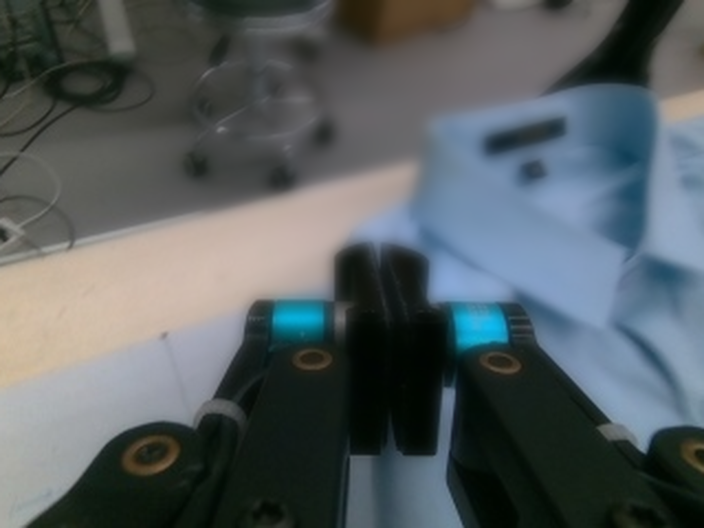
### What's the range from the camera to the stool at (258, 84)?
111.4 cm

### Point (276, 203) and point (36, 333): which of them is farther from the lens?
point (276, 203)

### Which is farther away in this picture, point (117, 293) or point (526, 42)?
point (526, 42)

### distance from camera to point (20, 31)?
117.2 cm

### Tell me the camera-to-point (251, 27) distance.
84.5 cm

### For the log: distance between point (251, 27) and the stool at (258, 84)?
27.2 cm

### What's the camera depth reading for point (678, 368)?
22.1 cm

